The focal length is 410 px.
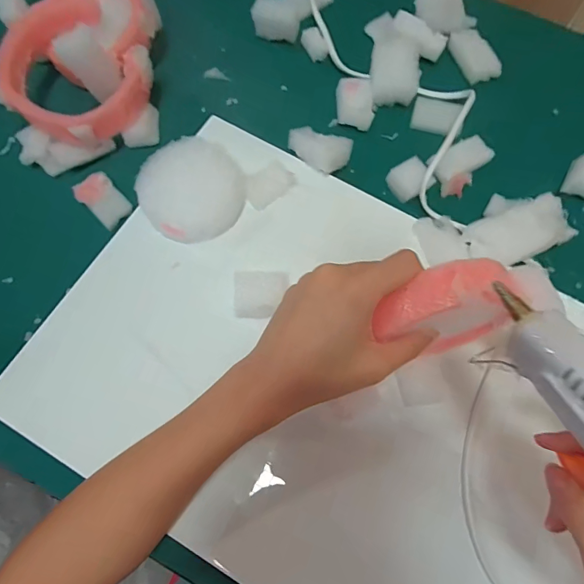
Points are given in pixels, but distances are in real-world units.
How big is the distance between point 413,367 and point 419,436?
0.050m

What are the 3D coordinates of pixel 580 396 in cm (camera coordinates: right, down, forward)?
(11.4, 4.2, 15.6)

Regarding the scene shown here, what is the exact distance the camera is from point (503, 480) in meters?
0.264

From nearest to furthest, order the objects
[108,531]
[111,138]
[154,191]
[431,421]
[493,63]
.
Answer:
[108,531] → [431,421] → [154,191] → [111,138] → [493,63]

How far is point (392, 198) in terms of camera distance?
1.183ft

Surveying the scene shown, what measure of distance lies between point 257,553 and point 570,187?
382 millimetres

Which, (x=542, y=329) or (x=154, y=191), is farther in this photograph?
(x=154, y=191)

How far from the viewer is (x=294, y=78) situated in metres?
0.413

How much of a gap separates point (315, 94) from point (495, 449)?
1.120ft

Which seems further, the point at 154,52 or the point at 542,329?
the point at 154,52

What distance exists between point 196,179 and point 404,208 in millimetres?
172

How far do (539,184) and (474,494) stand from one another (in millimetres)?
270

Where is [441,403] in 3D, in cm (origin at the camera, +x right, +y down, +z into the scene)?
(10.8, 8.2, 28.6)

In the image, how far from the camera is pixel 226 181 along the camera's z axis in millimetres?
342

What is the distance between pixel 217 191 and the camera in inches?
13.35

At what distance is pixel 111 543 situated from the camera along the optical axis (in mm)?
219

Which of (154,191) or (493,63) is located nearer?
(154,191)

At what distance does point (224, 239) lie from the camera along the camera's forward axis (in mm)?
343

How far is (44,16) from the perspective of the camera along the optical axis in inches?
14.92

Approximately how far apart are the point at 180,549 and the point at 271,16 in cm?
45.6

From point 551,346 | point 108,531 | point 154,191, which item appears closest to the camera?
point 551,346

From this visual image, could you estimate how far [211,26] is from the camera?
0.435 metres

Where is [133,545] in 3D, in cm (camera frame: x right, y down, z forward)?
(-9.3, 15.0, 22.5)
